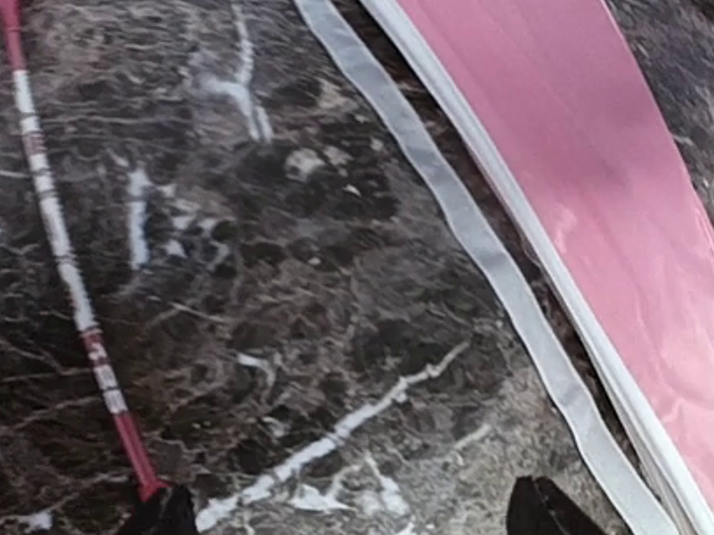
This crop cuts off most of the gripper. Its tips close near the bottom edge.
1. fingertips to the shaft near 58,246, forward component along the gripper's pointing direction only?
0.10 m
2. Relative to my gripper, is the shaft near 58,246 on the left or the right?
Left
